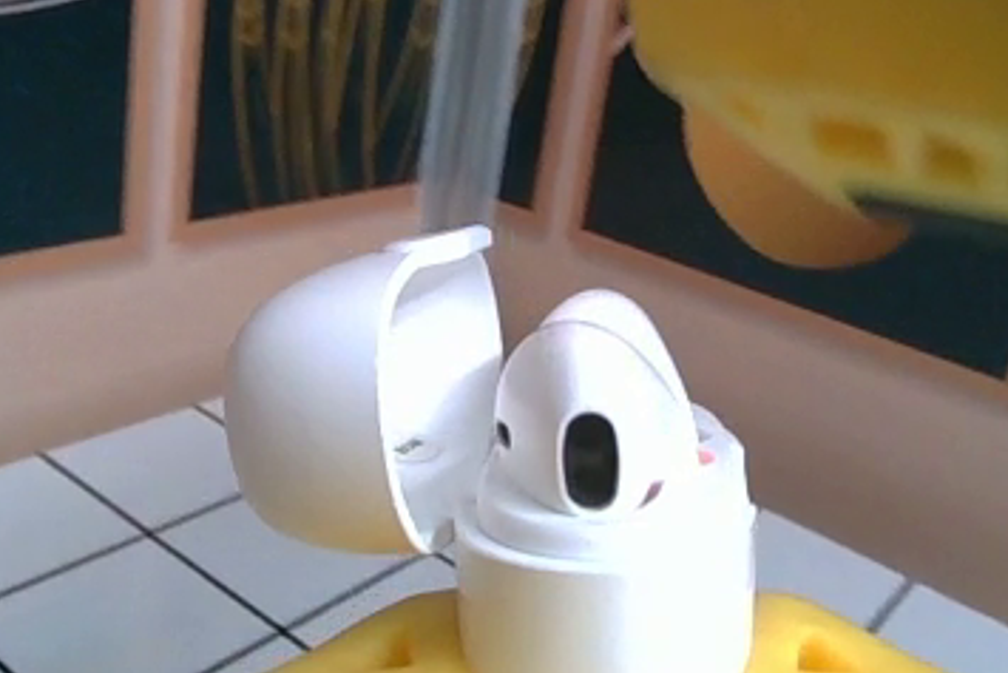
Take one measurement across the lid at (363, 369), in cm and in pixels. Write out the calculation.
Actual size: about 2.1 cm
Edge pixels: (363, 256), (363, 552)
Apparent size = 552 - 256 = 296 px
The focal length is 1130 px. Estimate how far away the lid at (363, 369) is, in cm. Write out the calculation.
Depth = focal length * actual size / apparent size = 1130 * 2.1 / 296 = 8.0 cm
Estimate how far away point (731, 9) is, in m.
0.138
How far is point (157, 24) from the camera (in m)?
0.610
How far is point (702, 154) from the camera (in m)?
0.752
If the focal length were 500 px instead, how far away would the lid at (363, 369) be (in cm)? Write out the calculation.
Depth = focal length * actual size / apparent size = 500 * 2.1 / 296 = 3.5 cm
